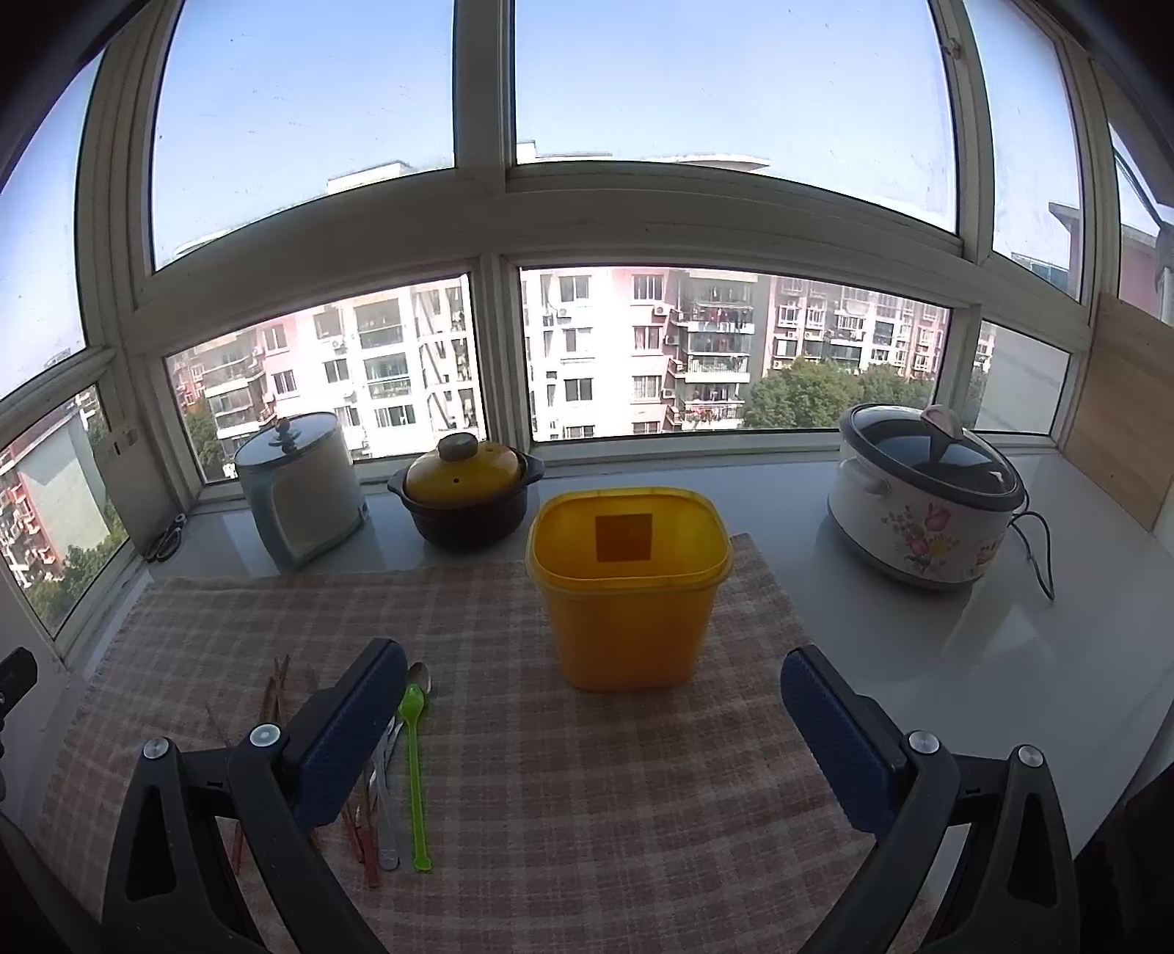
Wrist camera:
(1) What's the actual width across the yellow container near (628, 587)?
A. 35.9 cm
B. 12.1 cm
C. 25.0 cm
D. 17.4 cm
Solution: B
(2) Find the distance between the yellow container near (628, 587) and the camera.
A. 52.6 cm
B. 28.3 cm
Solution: B
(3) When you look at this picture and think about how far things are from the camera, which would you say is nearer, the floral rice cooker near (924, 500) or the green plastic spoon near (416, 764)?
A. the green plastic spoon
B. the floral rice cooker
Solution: A
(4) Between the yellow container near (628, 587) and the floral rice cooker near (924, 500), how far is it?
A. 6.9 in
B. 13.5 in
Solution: B
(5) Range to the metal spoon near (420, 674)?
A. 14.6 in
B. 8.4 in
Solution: A
